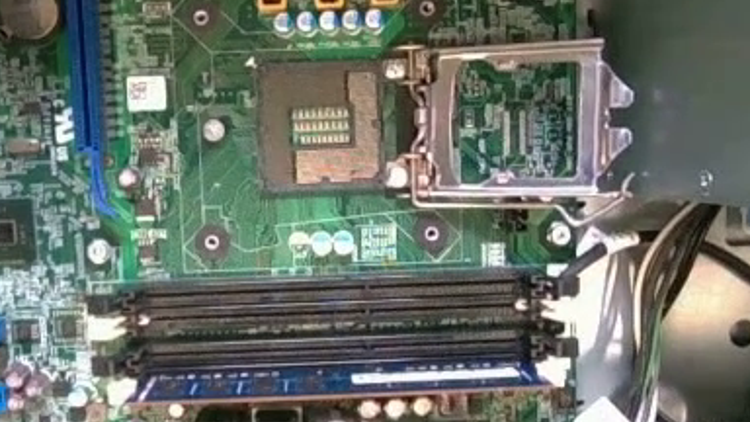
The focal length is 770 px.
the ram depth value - 25 cm.
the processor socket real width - 4 cm.
